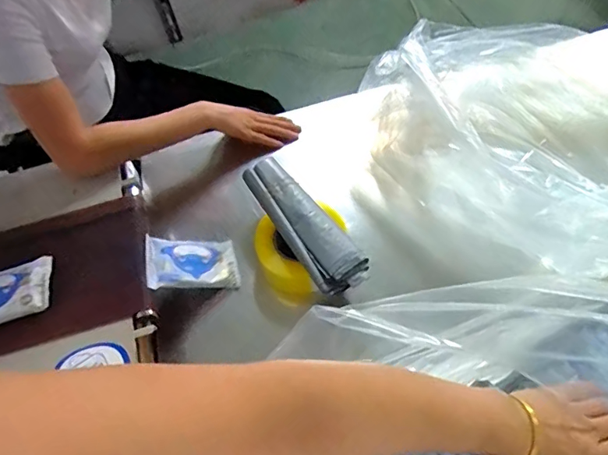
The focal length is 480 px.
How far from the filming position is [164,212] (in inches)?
34.40

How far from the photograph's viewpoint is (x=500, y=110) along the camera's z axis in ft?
2.92

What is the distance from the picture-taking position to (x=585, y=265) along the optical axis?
0.68 metres

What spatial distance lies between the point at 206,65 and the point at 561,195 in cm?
175.8

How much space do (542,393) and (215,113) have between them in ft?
2.07

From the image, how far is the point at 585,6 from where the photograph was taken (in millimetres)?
2282

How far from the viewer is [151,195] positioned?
955 mm

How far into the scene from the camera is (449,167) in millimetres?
733

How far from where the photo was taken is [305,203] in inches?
27.62

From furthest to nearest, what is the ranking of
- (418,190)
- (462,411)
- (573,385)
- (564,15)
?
(564,15) → (418,190) → (573,385) → (462,411)

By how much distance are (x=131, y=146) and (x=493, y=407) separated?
0.66 m

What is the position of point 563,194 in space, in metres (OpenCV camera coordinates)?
(0.331, -0.042, 0.605)

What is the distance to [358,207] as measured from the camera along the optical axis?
33.48 inches

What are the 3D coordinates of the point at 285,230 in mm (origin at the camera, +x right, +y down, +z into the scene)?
(-27, 4, 697)

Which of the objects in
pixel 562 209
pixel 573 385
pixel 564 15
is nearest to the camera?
pixel 573 385

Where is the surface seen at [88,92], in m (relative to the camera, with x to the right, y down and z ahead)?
(-0.427, -0.268, 0.943)

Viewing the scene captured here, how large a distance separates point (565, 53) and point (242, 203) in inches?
29.52

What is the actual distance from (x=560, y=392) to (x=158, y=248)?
0.54 meters

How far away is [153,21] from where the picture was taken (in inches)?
49.09

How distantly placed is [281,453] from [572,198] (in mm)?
503

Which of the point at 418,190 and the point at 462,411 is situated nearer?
the point at 462,411

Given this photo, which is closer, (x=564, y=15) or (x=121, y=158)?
(x=121, y=158)

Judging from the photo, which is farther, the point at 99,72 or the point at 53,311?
the point at 99,72
